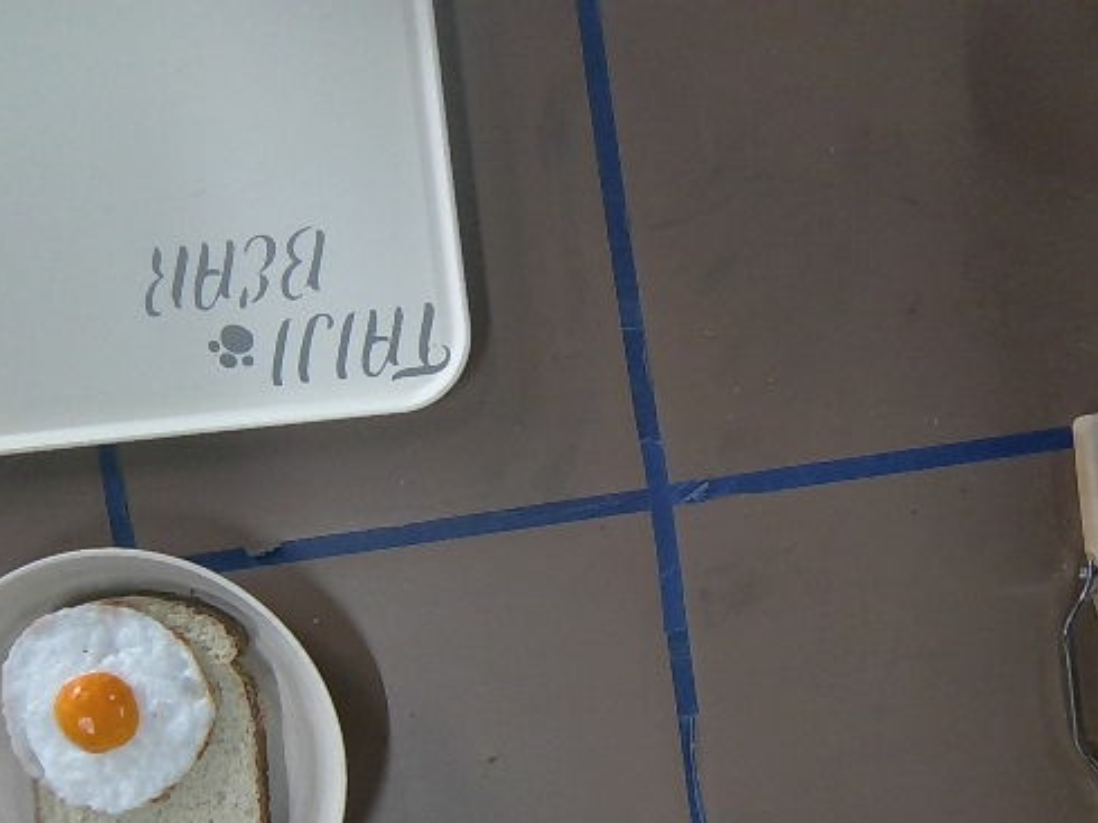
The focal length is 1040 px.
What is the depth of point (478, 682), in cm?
47.5
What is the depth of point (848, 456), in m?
0.466
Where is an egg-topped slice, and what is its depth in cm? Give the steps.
Position in the image: (106, 689)
Edges: (18, 637), (185, 770)
Apparent size = sqrt((185 - 18)**2 + (770 - 637)**2) = 213 px
Physical size ~ 9.2 cm
Distance = focal length * physical size / apparent size = 1040 * 9.2 / 213 = 44.9 cm
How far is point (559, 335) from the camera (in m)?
0.463
